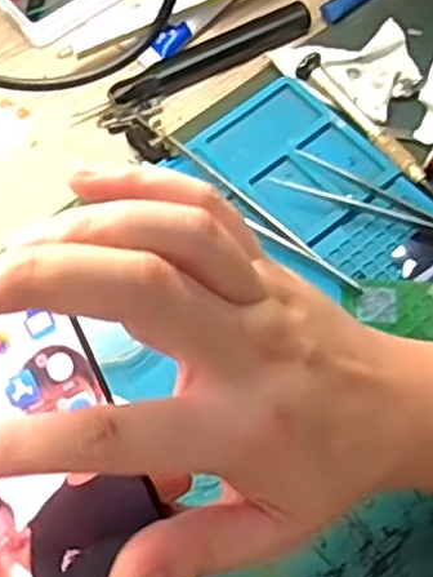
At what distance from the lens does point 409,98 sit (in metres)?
0.437

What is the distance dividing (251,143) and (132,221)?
0.732 ft

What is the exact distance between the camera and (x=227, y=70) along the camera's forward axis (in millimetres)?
454

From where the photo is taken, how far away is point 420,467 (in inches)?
10.64

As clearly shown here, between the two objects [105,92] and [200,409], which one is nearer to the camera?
[200,409]

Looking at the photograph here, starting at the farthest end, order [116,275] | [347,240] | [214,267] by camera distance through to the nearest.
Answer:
1. [347,240]
2. [214,267]
3. [116,275]

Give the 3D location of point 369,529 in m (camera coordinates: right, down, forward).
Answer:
(0.066, 0.104, 0.332)

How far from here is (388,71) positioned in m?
0.435

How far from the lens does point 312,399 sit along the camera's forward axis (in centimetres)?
24.0

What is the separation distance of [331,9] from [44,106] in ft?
0.582

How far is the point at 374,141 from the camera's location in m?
0.418

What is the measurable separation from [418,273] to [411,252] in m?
0.011

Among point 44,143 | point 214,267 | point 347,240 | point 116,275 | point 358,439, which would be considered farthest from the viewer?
point 44,143

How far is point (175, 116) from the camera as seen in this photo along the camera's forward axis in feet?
1.447

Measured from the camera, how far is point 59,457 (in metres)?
0.217

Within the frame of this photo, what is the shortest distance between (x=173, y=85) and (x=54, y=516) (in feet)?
0.911

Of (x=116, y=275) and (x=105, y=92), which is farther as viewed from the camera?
(x=105, y=92)

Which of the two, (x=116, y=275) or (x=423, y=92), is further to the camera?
(x=423, y=92)

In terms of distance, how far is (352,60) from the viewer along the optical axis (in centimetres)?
44.8

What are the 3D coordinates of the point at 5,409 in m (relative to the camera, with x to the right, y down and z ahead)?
(-0.065, 0.037, 0.238)

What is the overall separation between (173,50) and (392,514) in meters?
0.282

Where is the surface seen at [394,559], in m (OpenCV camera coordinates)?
(0.075, 0.114, 0.325)

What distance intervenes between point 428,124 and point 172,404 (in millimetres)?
268
